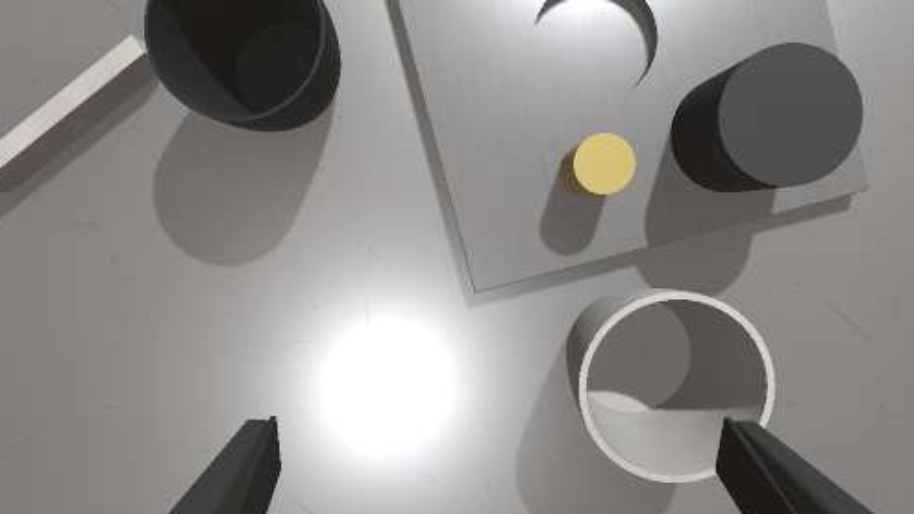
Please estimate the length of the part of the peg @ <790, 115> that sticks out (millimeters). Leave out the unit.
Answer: 46
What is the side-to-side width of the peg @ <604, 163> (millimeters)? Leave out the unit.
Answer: 21
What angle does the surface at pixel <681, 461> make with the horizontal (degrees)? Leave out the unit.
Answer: 87
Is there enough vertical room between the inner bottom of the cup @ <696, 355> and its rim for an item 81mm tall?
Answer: no
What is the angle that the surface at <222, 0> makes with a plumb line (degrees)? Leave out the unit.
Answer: 6
